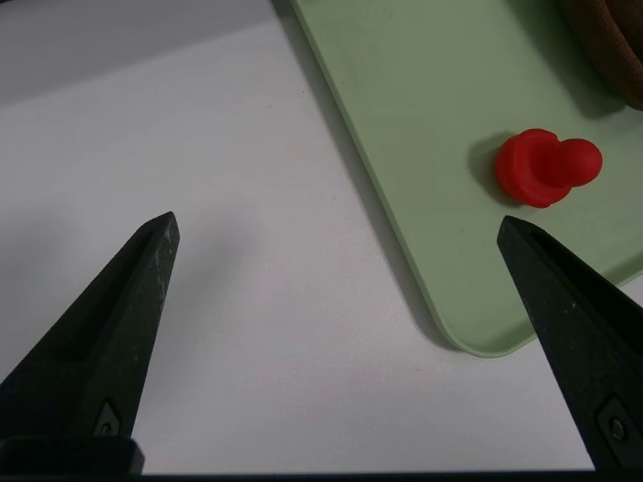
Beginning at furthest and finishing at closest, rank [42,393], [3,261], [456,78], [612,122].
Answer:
[612,122], [456,78], [3,261], [42,393]

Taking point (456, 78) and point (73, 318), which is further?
point (456, 78)

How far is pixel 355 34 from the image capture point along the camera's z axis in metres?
0.255

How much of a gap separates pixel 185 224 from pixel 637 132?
0.301 meters

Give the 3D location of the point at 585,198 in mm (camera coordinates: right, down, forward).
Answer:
(168, -27, 280)

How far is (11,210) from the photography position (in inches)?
7.89

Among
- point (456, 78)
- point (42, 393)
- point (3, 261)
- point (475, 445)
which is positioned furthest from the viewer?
point (456, 78)

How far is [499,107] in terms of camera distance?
0.273m

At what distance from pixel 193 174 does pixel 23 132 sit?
8.4cm

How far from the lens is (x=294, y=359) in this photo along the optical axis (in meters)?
0.225

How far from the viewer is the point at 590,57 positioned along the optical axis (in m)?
0.278

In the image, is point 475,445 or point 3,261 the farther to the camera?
point 475,445

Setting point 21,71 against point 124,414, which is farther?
point 21,71

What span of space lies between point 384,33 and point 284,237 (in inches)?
5.44

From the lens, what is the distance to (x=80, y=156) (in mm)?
211

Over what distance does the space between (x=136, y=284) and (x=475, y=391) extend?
0.217m

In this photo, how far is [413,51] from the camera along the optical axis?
0.263m

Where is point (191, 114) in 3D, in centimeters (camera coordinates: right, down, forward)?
(-6.9, -6.8, 22.8)

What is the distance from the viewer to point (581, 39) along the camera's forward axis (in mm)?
275

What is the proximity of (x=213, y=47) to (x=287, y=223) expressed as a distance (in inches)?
4.16

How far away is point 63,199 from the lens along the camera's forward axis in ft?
0.679

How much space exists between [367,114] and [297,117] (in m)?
0.041

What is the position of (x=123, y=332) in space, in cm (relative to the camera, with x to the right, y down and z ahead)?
(-3.8, 1.8, 8.1)
